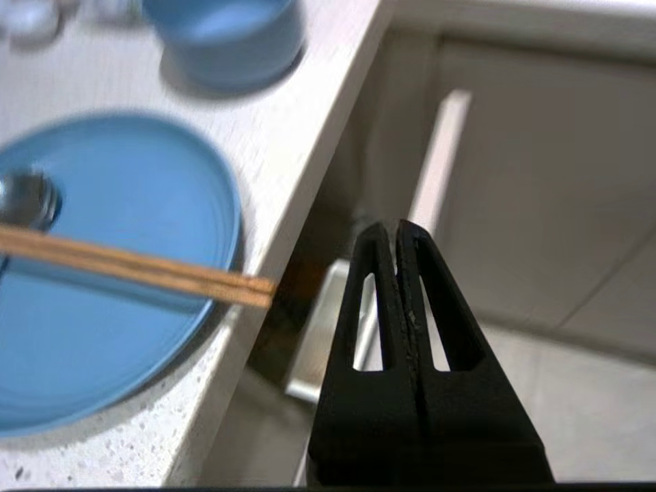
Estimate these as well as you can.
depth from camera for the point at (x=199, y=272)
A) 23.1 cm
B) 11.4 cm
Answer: A
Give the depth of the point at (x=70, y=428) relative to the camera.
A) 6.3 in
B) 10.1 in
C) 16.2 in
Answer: B
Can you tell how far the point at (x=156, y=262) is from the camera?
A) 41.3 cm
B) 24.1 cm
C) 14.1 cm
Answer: B
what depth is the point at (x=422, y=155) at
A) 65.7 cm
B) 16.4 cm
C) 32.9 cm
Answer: A
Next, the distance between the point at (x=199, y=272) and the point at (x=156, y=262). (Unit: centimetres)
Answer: 2.8 cm
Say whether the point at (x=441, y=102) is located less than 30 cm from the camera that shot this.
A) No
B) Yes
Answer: A
